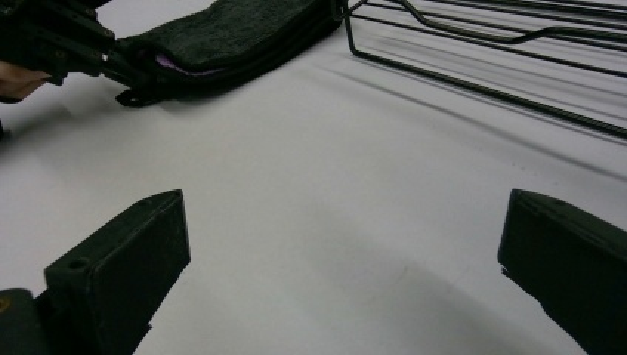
**Question:** Distance of the spot at (x=516, y=164) from the lens? (Unit: cm) Number only.
**Answer:** 16.1

**Question:** From the camera, how far is the spot at (x=235, y=83)? (Unit: cm) Number only.
**Answer:** 26.5

**Question:** How far back from the lens is the spot at (x=284, y=21)? (Unit: cm) Number only.
**Answer:** 26.9

**Question:** Estimate depth: the spot at (x=456, y=315). (Unit: cm) Number only.
**Answer:** 12.4

**Question:** 50 cm — is the spot at (x=229, y=159) closer than that to the camera? Write 1 for yes and 0 for no.
**Answer:** 1

**Question:** The spot at (x=456, y=315) from the spot at (x=552, y=179), distance? (Unit: cm) Number only.
**Answer:** 8.3

**Question:** The spot at (x=129, y=151) and the spot at (x=552, y=179): which of them is farther from the lens?
**Answer:** spot at (x=129, y=151)

